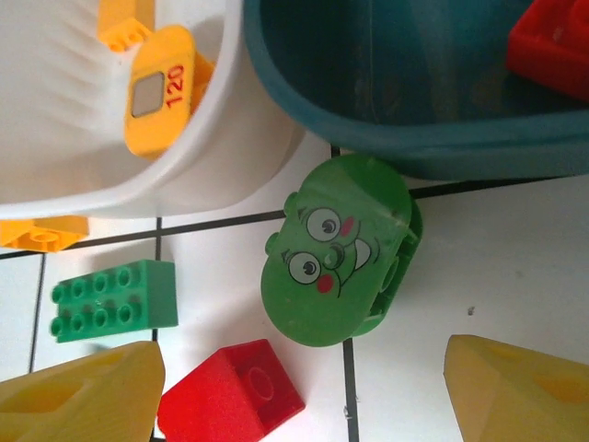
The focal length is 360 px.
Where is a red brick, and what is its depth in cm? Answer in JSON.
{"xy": [230, 391], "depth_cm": 12.1}
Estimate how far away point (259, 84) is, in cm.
11.7
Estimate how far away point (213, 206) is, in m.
0.16
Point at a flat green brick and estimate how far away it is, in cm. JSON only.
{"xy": [112, 299], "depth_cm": 16.9}
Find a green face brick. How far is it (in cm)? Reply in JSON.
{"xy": [336, 249], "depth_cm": 11.3}
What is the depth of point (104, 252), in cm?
20.6
